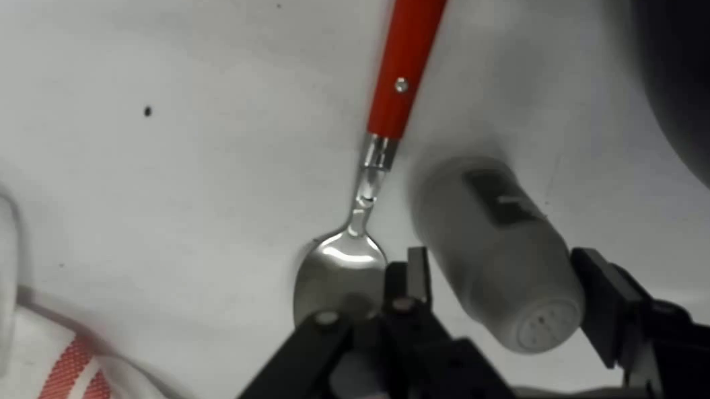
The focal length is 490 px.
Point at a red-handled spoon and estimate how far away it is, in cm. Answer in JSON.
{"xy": [408, 60], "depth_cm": 16.3}
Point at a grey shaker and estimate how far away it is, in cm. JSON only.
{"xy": [496, 249], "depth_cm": 15.2}
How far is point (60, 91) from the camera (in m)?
0.16
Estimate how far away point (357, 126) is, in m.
0.18
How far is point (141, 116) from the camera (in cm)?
16.6
